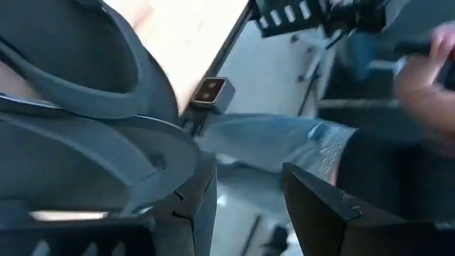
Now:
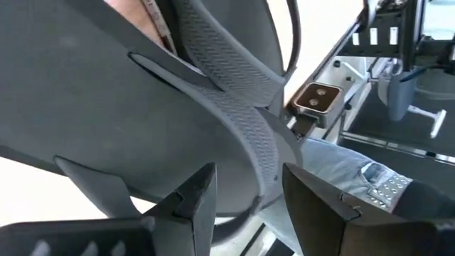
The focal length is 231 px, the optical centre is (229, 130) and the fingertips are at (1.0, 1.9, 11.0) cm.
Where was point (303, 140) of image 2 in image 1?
[204, 129]
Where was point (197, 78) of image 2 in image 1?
[48, 112]
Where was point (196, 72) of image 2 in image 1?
[47, 106]
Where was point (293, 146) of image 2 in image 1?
[184, 138]
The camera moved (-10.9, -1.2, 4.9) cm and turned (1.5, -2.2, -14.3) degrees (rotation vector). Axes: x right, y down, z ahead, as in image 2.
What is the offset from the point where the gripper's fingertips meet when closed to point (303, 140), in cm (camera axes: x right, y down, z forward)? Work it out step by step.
Match in image 1: (204, 129)
Lens distortion: small
Corrected for the turn = (204, 129) rotated by (-1.5, 2.2, 14.3) degrees = (213, 130)
Parallax in x = 213 - 303 = -90 px
Pixels from centre = 213 - 229 = -16 px
Depth = (focal length * move right - pixels from centre * move ahead) / parallax = (231 * (-10.9) - (-16) * 4.9) / (-90) = (-2517.9 - (-78.4)) / (-90) = -2439.5 / (-90) = 27.1 cm
Right of the camera = (x - centre x) * depth / focal length = (303 - 229) * 27.1 / 231 = 8.7 cm
Down from the camera = (y - centre y) * depth / focal length = (140 - 130) * 27.1 / 231 = 1.2 cm
Offset = (right, down, depth) - fingertips = (8.7, 1.2, 27.1) - (1.0, 1.9, 11.0) = (7.7, -0.7, 16.1) cm
Would closing now pinch that exact spot? no
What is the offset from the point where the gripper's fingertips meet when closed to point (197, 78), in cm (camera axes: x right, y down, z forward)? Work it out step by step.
Match in image 1: (48, 112)
Lens distortion: small
Corrected for the turn = (48, 112) rotated by (-1.5, 2.2, 14.3) degrees = (71, 77)
Parallax in x = 71 - 197 = -126 px
Pixels from centre = 71 - 229 = -158 px
Depth = (focal length * move right - pixels from centre * move ahead) / parallax = (231 * (-10.9) - (-158) * 4.9) / (-126) = (-2517.9 - (-774.2)) / (-126) = -1743.7 / (-126) = 13.8 cm
Right of the camera = (x - centre x) * depth / focal length = (197 - 229) * 13.8 / 231 = -1.9 cm
Down from the camera = (y - centre y) * depth / focal length = (78 - 130) * 13.8 / 231 = -3.1 cm
Offset = (right, down, depth) - fingertips = (-1.9, -3.1, 13.8) - (1.0, 1.9, 11.0) = (-2.9, -5.0, 2.8) cm
Would closing now pinch that exact spot? no
